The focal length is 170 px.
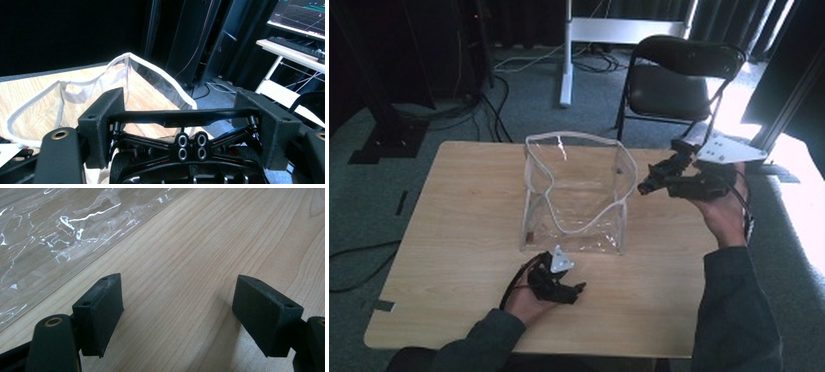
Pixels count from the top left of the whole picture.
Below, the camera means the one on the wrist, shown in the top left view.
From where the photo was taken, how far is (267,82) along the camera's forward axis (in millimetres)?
1564

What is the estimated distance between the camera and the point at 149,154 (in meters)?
0.07

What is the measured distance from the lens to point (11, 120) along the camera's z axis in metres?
0.20

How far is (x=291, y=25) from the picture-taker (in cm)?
131.2

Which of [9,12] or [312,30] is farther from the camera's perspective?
[312,30]

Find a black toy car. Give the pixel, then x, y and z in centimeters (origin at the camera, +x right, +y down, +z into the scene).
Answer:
[184, 153], at (0.9, 2.5, 6.8)

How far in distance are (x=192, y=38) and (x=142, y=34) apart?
0.46 metres

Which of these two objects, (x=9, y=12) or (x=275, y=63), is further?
(x=275, y=63)

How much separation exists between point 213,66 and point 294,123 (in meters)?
1.86

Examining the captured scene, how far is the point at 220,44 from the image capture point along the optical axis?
5.072ft

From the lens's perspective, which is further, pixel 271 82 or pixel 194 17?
pixel 271 82

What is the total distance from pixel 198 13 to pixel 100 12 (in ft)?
2.54

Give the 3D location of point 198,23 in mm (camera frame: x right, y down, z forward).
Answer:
(310, -579, 1405)

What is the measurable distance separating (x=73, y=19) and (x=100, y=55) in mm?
366

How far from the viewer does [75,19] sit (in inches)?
45.82

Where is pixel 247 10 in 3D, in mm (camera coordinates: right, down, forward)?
(818, -785, 1592)

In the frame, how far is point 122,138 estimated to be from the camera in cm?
8.0

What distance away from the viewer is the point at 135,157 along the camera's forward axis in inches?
3.02
